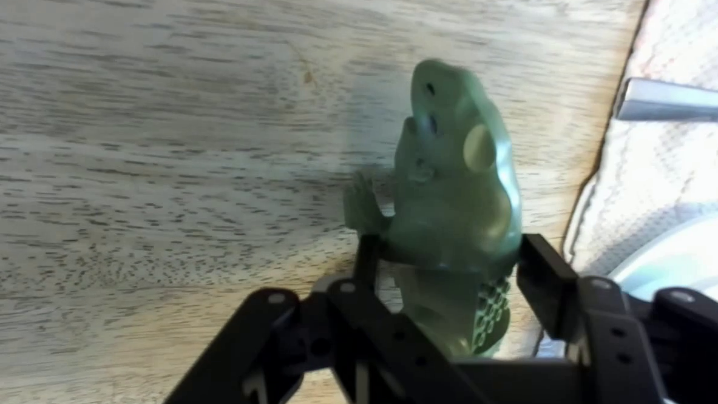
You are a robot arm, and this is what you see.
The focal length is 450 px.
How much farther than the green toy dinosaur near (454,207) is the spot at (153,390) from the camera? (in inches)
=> Around 3 inches deeper.
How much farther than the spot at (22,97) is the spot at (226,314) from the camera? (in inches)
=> Around 2 inches deeper.
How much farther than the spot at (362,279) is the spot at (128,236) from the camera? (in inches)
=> Around 2 inches deeper.
